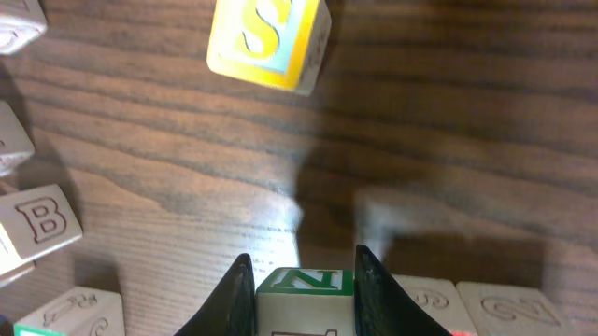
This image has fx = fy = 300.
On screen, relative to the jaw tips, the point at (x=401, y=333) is lower.
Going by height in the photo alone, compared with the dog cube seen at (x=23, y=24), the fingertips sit lower.
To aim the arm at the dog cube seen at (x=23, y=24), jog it 11.9 centimeters to the left and 7.3 centimeters up.
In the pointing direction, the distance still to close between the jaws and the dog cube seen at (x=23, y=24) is 7.2 centimeters.
